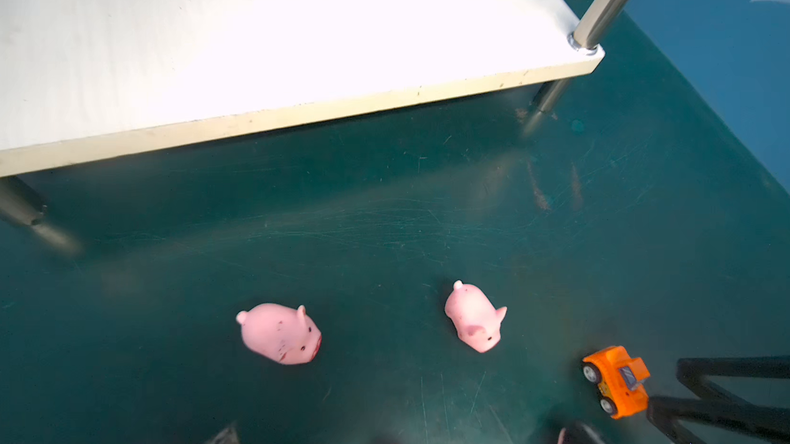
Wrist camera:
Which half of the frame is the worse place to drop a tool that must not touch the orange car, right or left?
right
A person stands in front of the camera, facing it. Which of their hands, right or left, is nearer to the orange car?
left
